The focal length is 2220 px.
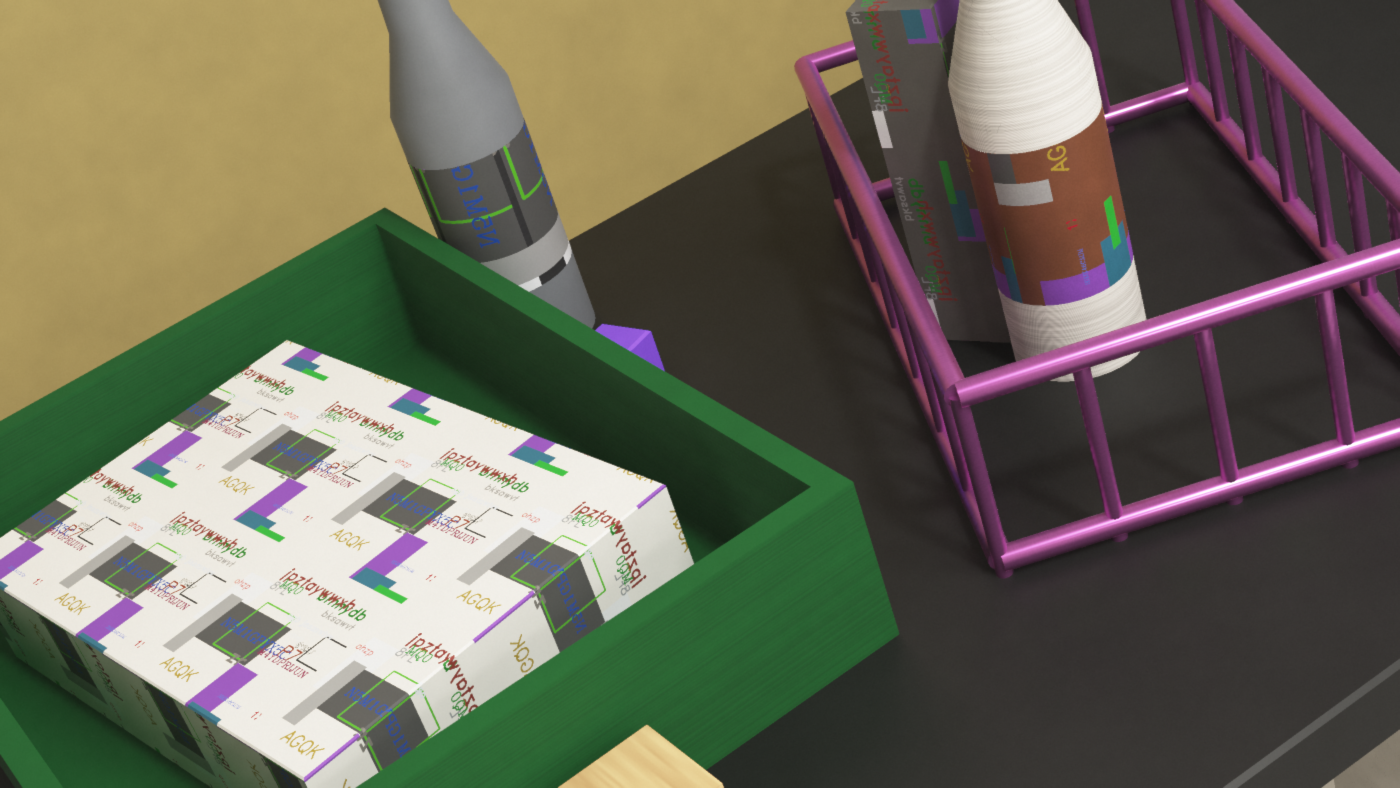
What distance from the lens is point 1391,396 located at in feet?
2.940

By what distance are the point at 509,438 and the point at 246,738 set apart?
0.606 ft

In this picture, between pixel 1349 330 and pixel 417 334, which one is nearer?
pixel 1349 330

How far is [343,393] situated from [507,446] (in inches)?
4.52

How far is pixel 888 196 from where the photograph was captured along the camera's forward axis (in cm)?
114.0

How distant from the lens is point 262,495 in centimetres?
96.3

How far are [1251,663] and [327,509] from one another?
386mm

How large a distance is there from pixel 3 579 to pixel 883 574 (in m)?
0.383

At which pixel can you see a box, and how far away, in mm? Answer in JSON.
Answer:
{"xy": [323, 572], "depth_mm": 900}

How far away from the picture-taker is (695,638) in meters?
0.803

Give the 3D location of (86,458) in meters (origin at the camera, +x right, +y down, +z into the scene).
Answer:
(-0.296, 0.031, 1.074)

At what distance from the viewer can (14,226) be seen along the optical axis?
1368 mm

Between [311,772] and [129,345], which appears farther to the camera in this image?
[129,345]

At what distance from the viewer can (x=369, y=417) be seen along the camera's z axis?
99.2cm

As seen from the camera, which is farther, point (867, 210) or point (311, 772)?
point (867, 210)

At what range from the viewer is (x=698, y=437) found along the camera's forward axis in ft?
2.942

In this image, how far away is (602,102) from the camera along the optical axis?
1.553 metres

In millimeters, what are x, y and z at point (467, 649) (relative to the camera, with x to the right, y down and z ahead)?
(-87, 96, 832)
